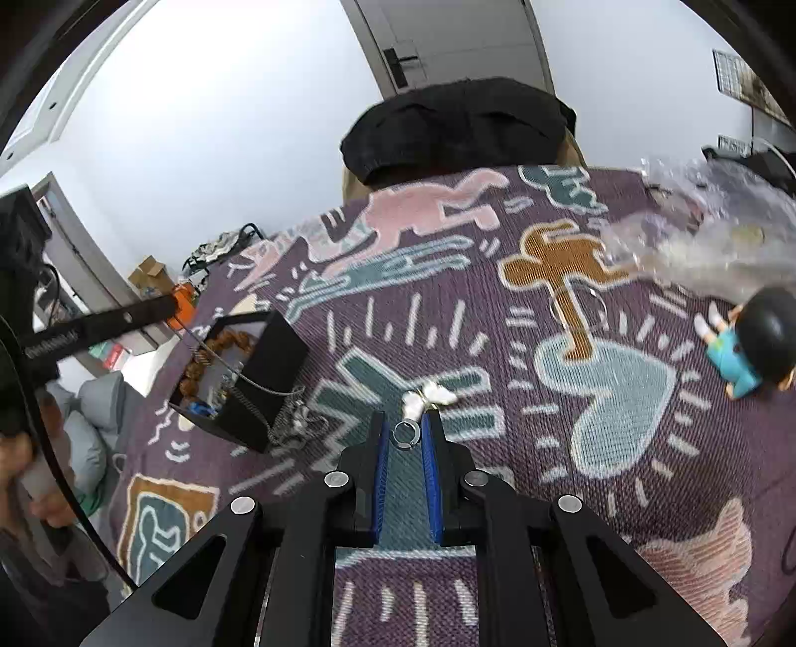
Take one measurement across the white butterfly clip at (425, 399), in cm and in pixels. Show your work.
Actual size ~ 3.5 cm
Endpoints: (403, 411), (446, 388)
Size in the image = sqrt((446 - 403)**2 + (411 - 388)**2) = 49 px
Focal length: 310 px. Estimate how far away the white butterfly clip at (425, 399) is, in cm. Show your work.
Distance from the camera = focal length * actual size / size in the image = 310 * 3.5 / 49 = 22.1 cm
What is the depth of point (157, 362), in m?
2.062
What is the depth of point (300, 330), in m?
0.324
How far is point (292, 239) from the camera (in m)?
0.466
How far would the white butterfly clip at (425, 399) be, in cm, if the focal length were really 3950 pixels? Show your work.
Distance from the camera = focal length * actual size / size in the image = 3950 * 3.5 / 49 = 282.1 cm
